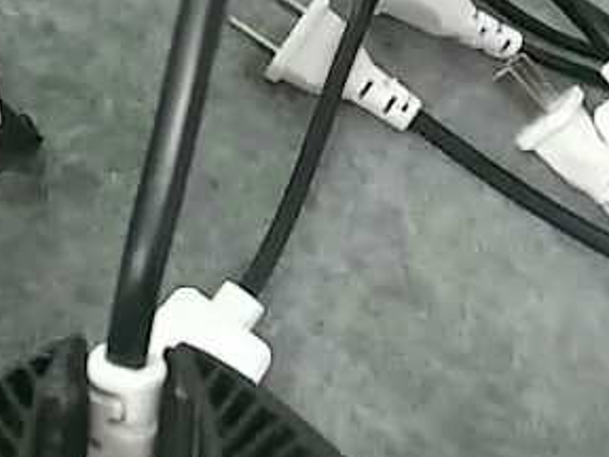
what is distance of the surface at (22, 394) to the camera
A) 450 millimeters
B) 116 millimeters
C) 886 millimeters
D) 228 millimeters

B

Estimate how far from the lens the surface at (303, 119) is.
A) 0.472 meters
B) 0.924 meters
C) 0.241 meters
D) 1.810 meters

C

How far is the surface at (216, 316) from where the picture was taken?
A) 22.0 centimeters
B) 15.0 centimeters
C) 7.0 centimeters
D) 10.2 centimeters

A

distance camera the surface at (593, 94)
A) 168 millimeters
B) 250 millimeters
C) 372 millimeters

B

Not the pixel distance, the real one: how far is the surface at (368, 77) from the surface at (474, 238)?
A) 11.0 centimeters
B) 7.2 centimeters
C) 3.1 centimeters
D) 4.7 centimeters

D

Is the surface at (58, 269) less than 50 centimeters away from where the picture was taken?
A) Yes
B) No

A

